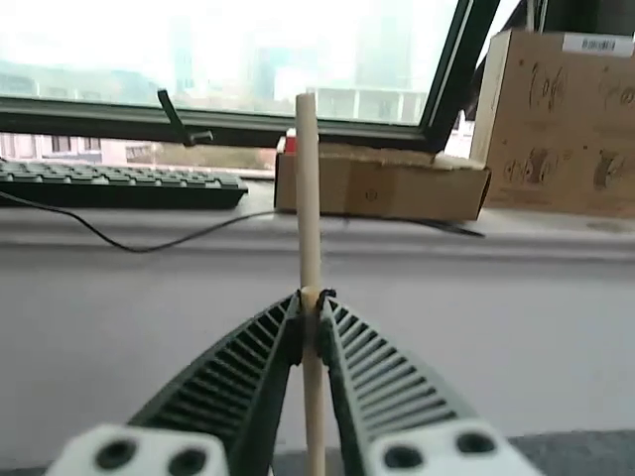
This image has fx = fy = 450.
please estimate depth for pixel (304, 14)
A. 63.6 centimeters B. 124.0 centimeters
A

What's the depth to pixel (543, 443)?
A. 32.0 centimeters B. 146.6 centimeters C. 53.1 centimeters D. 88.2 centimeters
C

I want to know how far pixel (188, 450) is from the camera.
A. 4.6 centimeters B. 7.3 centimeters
B

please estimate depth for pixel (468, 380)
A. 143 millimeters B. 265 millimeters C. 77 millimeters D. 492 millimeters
D

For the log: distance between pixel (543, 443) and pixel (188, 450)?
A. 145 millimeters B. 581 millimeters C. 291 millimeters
B

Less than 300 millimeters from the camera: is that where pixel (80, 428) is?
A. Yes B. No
B

